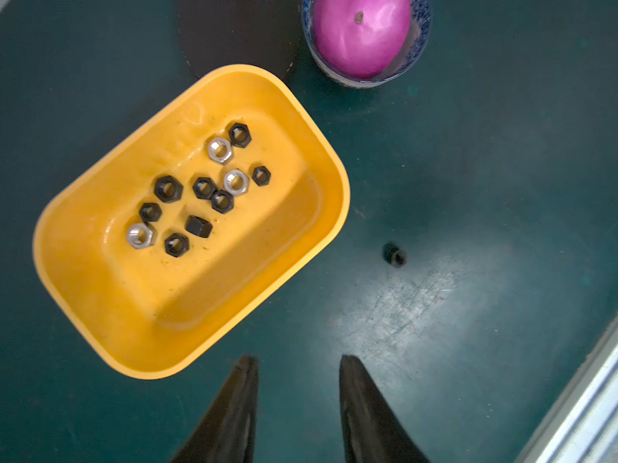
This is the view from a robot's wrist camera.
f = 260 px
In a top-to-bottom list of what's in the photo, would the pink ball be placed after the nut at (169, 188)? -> no
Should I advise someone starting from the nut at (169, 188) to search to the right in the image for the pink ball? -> yes
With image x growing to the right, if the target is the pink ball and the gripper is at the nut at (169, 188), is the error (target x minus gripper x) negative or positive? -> positive
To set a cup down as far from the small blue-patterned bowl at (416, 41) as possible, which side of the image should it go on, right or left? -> left
